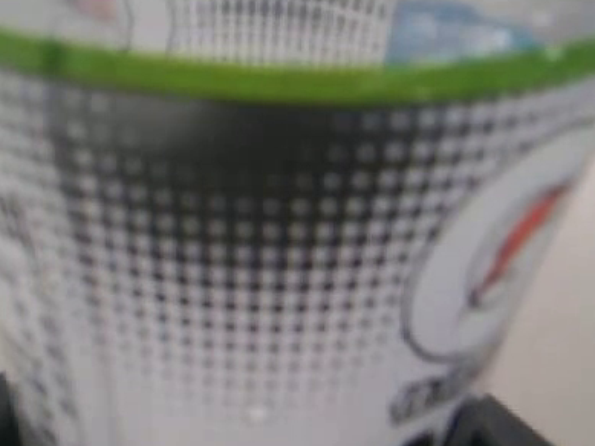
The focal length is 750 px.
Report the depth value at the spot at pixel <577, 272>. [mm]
About 242 mm

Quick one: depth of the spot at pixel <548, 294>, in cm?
About 23.6 cm

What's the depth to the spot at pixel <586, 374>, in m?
About 0.217 m

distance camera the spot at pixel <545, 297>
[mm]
About 236 mm

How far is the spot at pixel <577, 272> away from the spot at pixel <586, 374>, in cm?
About 3.7 cm

